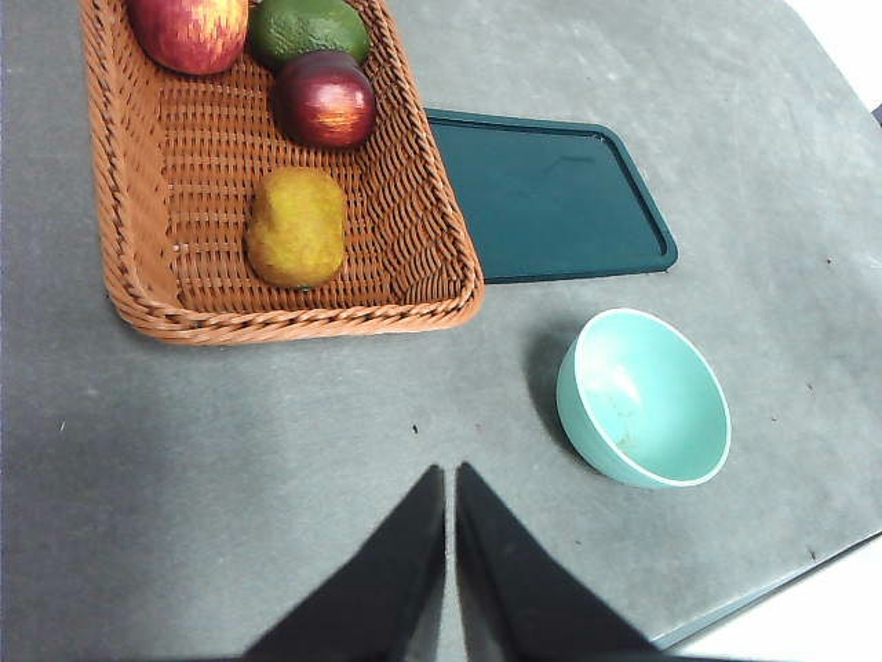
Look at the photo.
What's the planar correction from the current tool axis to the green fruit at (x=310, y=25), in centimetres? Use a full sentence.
In gripper coordinates, pointing the fingers straight at the green fruit at (x=310, y=25) calls for a shift of 9.4cm to the left and 11.5cm up.

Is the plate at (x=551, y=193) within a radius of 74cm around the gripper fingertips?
Yes

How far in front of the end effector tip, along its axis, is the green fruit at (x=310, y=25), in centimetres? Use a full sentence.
The approach depth from the fingertips to the green fruit at (x=310, y=25) is about 35.4cm.

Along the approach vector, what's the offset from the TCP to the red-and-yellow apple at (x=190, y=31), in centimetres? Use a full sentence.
The remaining forward travel before the fingers are even with the red-and-yellow apple at (x=190, y=31) is 30.7cm.

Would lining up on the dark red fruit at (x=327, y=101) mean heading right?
No

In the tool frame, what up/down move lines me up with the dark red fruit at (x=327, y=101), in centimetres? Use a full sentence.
The TCP, moving up or down in the tool frame to center on the dark red fruit at (x=327, y=101), needs to go 6.9cm up.

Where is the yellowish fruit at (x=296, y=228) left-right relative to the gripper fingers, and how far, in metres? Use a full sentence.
Measured sideways from the fingers, the position of the yellowish fruit at (x=296, y=228) is 0.084m to the left.

